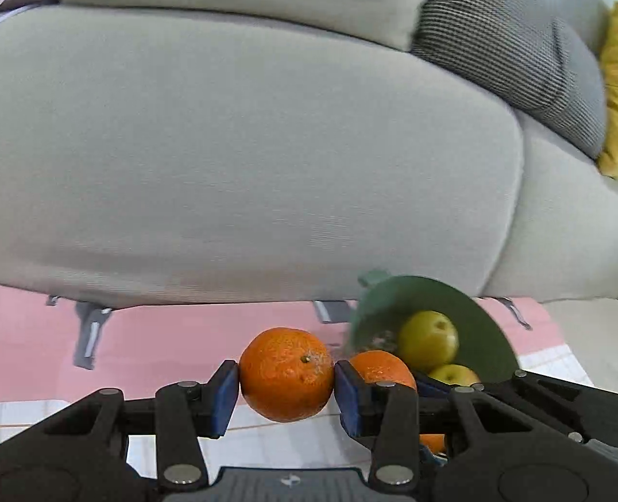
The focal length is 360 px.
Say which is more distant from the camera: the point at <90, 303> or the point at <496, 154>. point at <496, 154>
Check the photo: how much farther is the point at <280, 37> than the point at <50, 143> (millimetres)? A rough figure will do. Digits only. 54
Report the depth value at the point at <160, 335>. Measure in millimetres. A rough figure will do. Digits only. 307
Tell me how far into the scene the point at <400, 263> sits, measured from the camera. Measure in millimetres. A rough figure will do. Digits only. 423
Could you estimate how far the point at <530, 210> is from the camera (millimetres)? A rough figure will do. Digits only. 475
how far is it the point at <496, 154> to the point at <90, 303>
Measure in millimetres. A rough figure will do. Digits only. 509
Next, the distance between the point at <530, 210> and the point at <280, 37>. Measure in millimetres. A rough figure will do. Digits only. 424
